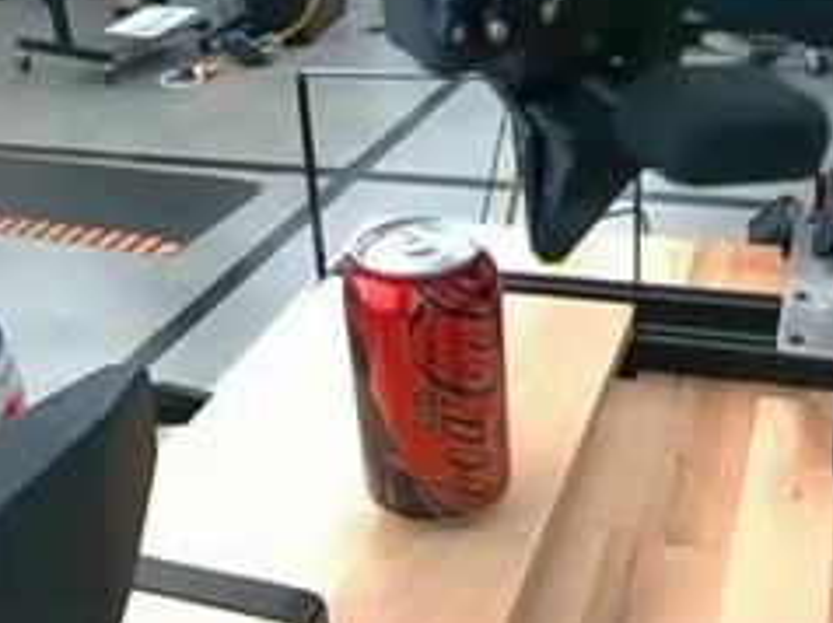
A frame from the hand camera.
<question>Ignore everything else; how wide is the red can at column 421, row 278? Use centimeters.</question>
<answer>6.1cm</answer>
